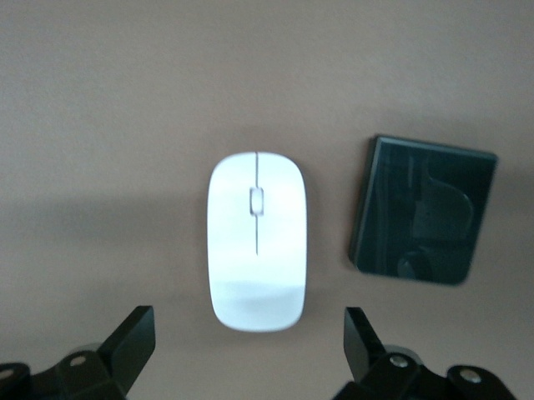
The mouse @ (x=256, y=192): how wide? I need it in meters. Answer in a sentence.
A grasp on the mouse @ (x=256, y=192) requires a jaw opening of about 0.056 m.

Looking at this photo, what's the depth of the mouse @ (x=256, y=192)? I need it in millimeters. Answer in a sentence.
The mouse @ (x=256, y=192) has a depth from the camera of 180 mm.

